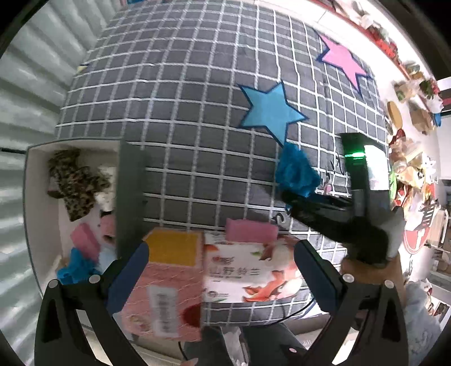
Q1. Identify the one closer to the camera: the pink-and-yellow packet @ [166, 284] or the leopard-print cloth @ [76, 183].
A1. the pink-and-yellow packet

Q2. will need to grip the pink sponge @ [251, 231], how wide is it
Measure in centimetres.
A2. 2.9 cm

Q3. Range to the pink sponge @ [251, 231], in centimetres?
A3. 22.0 cm

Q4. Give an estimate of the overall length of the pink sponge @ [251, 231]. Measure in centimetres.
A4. 7.3 cm

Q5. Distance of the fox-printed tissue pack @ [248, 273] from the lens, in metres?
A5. 0.203 m

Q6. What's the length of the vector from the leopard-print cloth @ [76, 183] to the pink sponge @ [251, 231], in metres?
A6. 0.248 m

